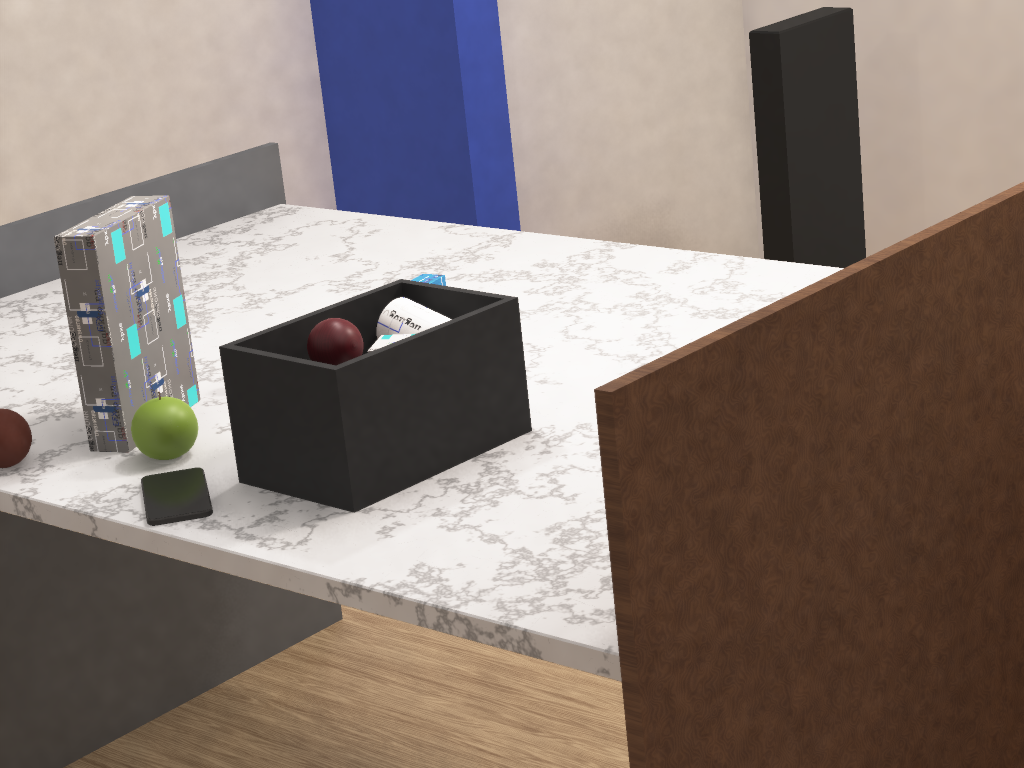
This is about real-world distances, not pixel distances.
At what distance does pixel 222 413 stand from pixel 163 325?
13.9 cm

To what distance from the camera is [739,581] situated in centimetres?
219.0

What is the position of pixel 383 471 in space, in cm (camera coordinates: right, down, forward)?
(-14.6, 10.0, 255.0)

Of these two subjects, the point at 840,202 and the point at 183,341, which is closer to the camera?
the point at 183,341

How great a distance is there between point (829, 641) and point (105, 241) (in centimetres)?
102.6

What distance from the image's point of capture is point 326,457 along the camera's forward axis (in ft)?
8.300

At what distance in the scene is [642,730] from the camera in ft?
6.888

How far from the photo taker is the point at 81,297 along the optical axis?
9.024 feet

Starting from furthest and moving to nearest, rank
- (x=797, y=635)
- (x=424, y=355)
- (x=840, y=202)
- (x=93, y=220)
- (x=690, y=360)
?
(x=840, y=202)
(x=93, y=220)
(x=424, y=355)
(x=797, y=635)
(x=690, y=360)

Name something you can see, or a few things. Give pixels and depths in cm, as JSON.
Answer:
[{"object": "box", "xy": [126, 316], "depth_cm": 279.3}, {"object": "phone", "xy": [176, 496], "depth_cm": 261.1}]

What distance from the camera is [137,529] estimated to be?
255.5 centimetres

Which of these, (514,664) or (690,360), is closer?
(690,360)

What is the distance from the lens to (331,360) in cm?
262.3

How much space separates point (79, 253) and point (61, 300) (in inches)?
32.85

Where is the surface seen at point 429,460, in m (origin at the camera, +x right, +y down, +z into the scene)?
(-0.096, 0.089, 2.603)

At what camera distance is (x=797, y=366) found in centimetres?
221.8

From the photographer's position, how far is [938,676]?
8.270 feet

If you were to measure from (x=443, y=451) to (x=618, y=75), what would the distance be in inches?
132.75
